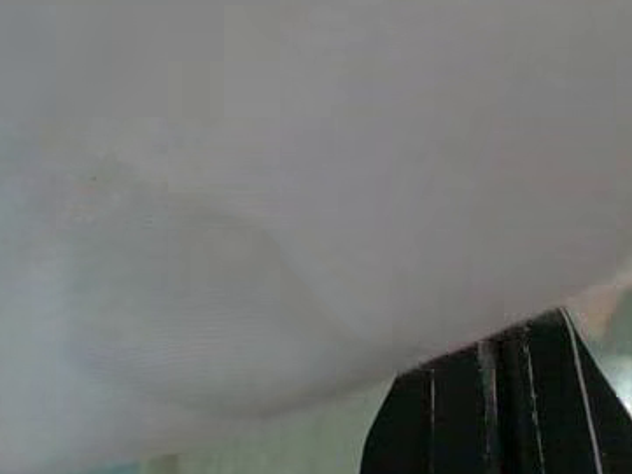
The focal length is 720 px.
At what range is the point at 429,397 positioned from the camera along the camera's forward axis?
76 millimetres

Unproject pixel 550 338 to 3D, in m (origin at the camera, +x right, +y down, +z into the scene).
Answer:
(0.027, 0.012, 0.079)

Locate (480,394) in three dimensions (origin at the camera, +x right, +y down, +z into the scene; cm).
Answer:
(1.8, 1.7, 7.7)

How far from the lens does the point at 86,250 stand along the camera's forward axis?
10.0 centimetres

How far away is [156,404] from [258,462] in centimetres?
60.5

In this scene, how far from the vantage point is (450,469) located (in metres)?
0.070

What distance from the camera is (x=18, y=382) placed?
3.83 inches

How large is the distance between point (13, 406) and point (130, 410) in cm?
2.0

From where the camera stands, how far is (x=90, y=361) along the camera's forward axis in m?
0.091

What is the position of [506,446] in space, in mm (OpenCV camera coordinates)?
(20, 22, 73)

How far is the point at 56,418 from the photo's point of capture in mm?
94

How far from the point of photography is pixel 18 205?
4.18 inches

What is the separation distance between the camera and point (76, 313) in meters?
0.095

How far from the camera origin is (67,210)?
0.103m

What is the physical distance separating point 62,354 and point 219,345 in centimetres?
2.1
